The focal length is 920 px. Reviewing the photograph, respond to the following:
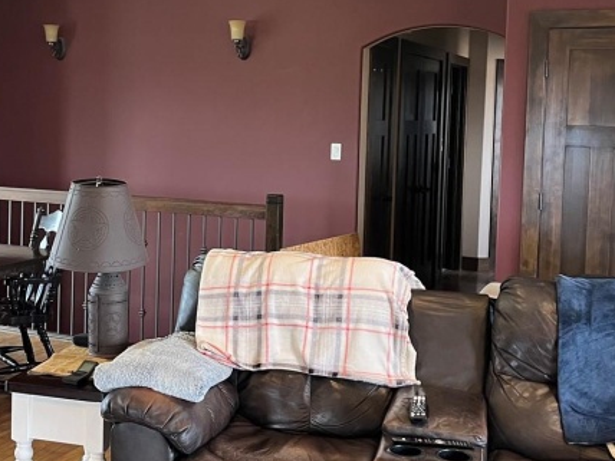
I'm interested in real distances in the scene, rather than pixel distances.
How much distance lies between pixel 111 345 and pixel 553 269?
8.65 ft

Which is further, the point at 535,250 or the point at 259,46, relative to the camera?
the point at 259,46

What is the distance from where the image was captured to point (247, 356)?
10.7 feet

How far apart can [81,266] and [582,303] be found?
1703 mm

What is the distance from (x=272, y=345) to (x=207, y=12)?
3803 millimetres

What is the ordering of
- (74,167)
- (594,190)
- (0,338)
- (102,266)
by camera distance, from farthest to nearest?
(74,167) → (0,338) → (594,190) → (102,266)

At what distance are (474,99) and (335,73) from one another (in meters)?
3.14

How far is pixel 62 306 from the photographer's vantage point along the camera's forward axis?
707 centimetres

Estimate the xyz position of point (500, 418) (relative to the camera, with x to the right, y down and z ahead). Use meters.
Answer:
(0.63, 0.62, 3.15)

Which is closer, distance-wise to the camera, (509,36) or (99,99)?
(509,36)

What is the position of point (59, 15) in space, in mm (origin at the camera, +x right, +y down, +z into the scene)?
(-1909, -1661, 6897)

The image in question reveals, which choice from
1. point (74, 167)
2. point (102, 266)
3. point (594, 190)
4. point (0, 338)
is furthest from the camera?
point (74, 167)

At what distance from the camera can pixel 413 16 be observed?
19.5ft

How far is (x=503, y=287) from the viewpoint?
3333 millimetres

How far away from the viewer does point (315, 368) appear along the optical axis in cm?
323

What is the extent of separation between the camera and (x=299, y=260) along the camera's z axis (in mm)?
3354

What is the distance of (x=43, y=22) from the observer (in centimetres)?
696

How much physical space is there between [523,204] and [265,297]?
85.8 inches

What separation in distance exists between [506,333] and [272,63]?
11.7ft

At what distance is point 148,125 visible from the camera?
674 cm

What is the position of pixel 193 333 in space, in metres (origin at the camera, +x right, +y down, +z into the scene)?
(-0.42, 0.38, 3.41)

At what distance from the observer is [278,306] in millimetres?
3281

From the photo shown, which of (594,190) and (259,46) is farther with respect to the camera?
(259,46)
